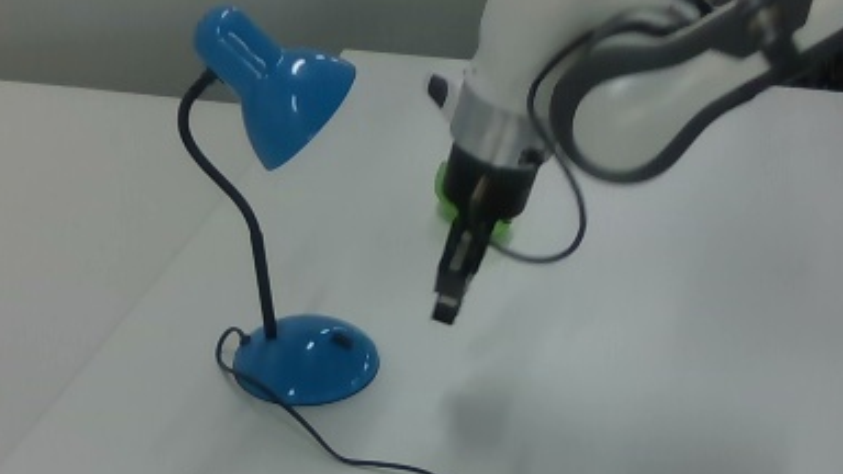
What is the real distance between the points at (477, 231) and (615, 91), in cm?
22.3
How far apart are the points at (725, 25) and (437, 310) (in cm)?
38.7
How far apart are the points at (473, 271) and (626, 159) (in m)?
0.244
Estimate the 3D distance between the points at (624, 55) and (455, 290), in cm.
29.4
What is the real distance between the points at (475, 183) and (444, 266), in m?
0.073
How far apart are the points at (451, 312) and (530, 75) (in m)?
0.243
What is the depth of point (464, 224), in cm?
110.8
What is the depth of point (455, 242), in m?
1.117
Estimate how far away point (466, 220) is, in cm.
110.6
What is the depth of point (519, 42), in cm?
99.7
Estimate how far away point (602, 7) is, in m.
0.986
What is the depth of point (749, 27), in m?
0.874
